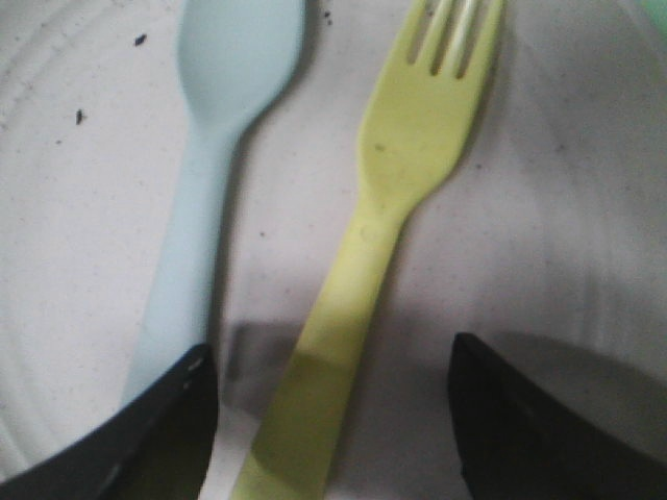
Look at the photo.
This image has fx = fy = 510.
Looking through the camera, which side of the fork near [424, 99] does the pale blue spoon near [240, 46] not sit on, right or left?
right
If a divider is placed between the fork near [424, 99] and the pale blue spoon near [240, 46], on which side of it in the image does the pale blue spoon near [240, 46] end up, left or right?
left
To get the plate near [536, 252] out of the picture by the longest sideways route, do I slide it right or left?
left
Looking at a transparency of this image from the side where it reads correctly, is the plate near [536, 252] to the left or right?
right
